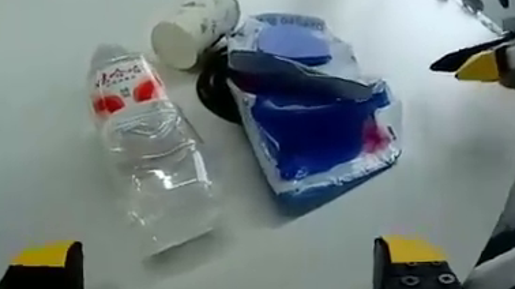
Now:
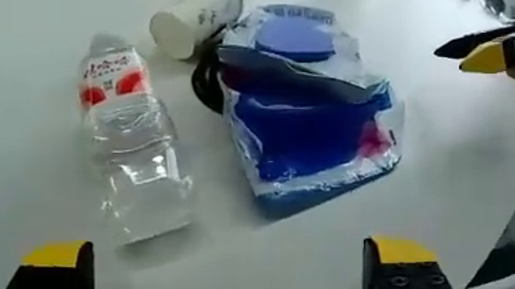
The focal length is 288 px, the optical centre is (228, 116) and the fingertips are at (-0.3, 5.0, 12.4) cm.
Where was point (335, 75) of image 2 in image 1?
[340, 76]
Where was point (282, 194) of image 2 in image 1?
[302, 190]
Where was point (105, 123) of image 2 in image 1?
[123, 131]
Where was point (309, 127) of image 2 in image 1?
[320, 126]
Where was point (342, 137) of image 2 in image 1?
[348, 134]
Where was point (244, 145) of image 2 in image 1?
[264, 145]
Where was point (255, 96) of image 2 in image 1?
[271, 97]
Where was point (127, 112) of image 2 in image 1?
[147, 119]
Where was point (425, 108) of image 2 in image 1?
[418, 104]
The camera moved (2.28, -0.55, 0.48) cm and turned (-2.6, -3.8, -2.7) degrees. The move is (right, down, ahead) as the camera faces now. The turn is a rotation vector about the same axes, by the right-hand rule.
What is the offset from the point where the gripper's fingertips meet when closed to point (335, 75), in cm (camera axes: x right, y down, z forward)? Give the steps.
Same point in image 1: (340, 76)
Lens distortion: too large to triangulate
Depth by eye ≈ 20.2 cm
Right of the camera ≈ 7.9 cm
Down from the camera ≈ -3.1 cm
Offset = (right, down, depth) - fingertips = (7.9, -3.1, 20.2) - (-0.3, 5.0, 12.4) = (8.2, -8.1, 7.8) cm
Between the fingers? no
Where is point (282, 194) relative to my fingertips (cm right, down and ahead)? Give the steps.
Same point in image 1: (302, 190)
Lens distortion: small
Corrected for the turn = (302, 190) rotated by (2.6, 3.8, 2.7) degrees = (318, 181)
Parallax in x = 318 - 282 = 36 px
Pixels from centre = 318 - 228 = 90 px
Depth = (focal length · move right - pixels from centre · move ahead) / parallax = (288 · 2.28 - 90 · 0.48) / 36 = (656.64 - 43.2) / 36 = 613.44 / 36 = 17.0 cm
Right of the camera ≈ 3.4 cm
Down from the camera ≈ 4.8 cm
Offset = (right, down, depth) - fingertips = (3.4, 4.8, 17.0) - (-0.3, 5.0, 12.4) = (3.7, -0.2, 4.6) cm
Between the fingers? no
